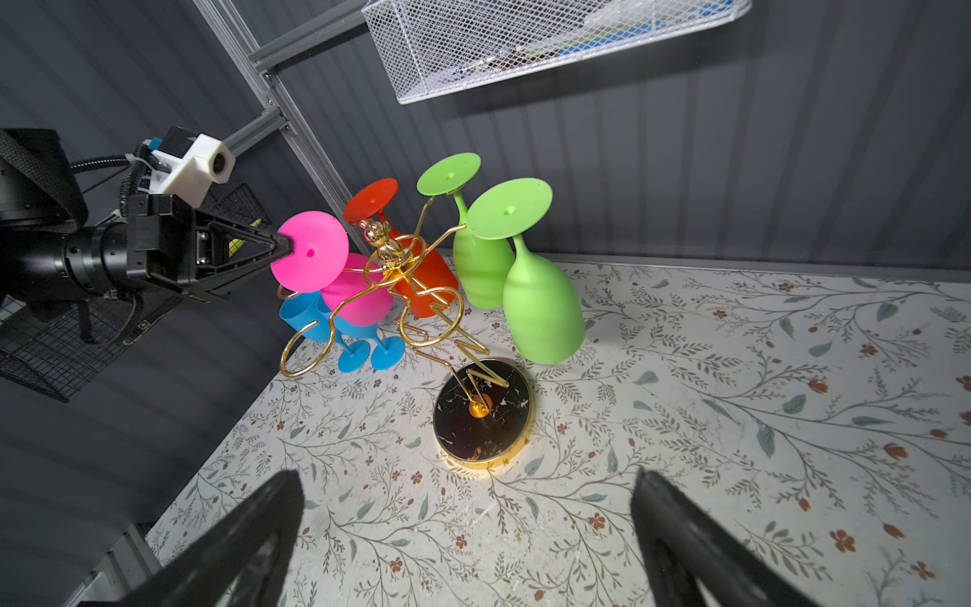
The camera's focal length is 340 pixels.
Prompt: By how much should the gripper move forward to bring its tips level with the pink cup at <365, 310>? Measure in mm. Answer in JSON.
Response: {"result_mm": 314}

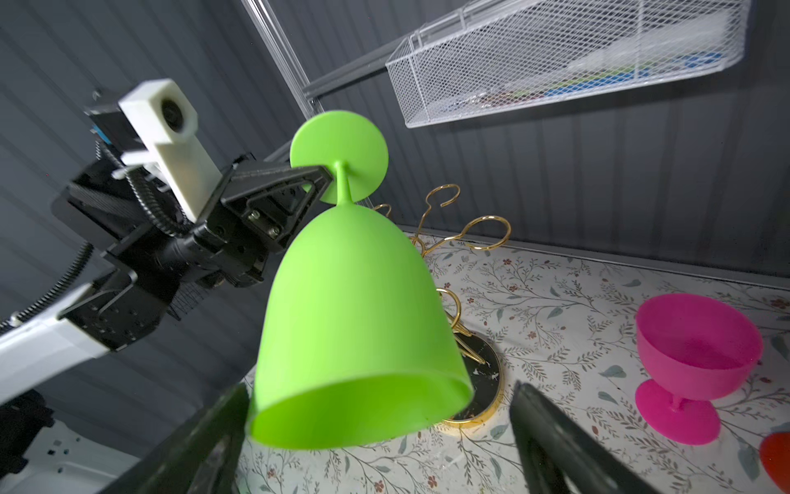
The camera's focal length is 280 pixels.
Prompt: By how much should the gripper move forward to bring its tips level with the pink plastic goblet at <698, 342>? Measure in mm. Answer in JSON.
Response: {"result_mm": 162}

